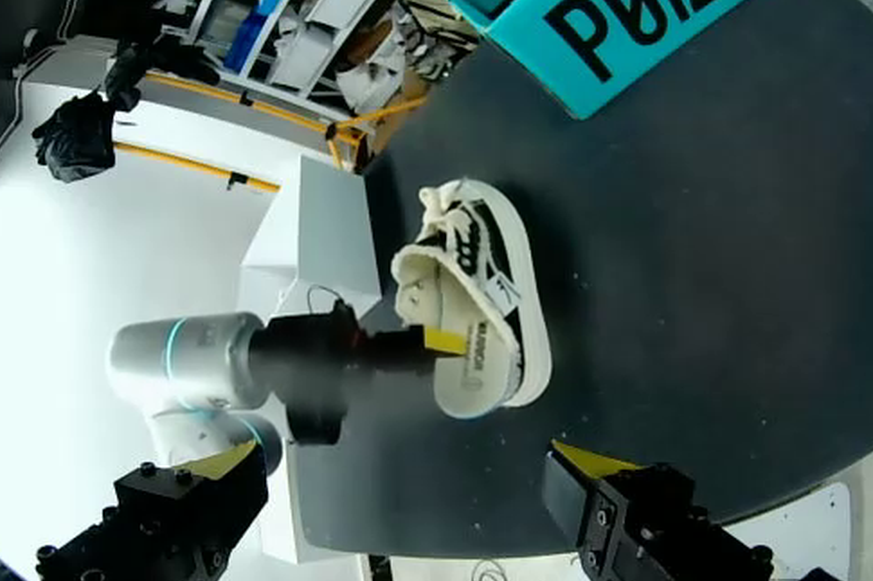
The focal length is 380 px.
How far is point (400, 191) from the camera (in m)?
0.602
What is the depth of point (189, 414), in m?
0.327
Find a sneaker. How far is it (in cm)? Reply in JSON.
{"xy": [467, 281], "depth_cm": 31.3}
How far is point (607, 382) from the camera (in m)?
0.282
